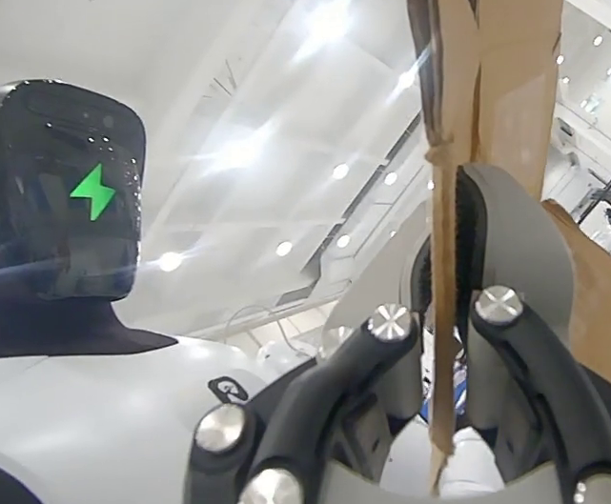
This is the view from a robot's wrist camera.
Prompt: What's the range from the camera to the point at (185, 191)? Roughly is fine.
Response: 5450 millimetres

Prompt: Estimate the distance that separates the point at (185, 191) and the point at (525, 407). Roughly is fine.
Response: 5572 millimetres

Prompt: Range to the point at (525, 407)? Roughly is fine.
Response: 74 millimetres

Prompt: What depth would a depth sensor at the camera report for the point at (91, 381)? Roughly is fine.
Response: 420 millimetres

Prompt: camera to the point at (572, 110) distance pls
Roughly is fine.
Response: 5617 millimetres

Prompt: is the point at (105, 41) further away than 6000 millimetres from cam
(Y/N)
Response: N

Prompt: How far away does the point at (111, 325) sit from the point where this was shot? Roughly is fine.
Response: 510 millimetres

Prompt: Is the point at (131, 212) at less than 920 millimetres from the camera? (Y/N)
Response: Y

